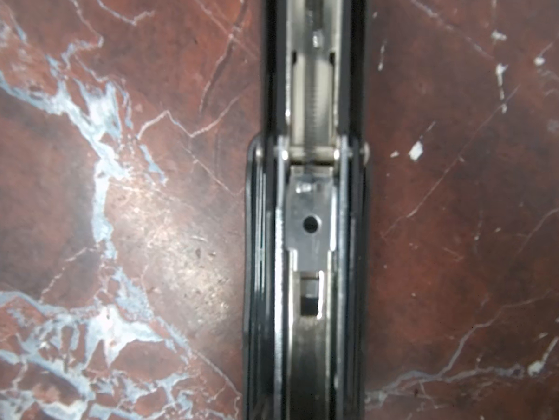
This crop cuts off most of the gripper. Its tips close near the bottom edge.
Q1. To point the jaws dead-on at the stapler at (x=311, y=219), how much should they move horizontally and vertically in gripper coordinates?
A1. right by 0.004 meters, up by 0.056 meters

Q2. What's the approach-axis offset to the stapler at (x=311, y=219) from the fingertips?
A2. 0.005 meters

